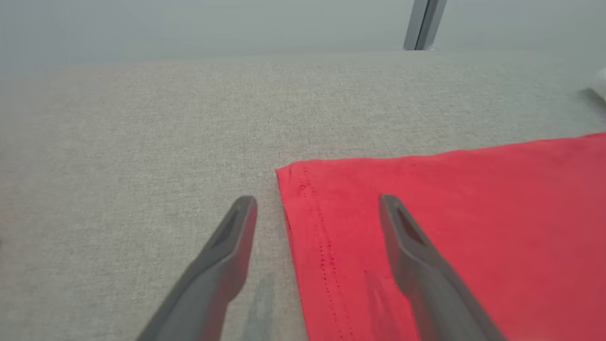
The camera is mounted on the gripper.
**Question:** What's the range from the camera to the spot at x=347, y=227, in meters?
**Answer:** Its depth is about 0.155 m.

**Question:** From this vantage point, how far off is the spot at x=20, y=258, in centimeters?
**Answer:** It's about 15.2 cm away.

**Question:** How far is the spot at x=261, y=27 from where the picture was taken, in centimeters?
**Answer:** Its depth is about 52.7 cm.

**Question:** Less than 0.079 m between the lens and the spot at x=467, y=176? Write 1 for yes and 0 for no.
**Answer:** 0

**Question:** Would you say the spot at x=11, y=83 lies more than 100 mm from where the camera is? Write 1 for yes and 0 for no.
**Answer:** 1

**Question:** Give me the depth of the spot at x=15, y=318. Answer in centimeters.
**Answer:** Roughly 13.4 cm from the viewpoint.

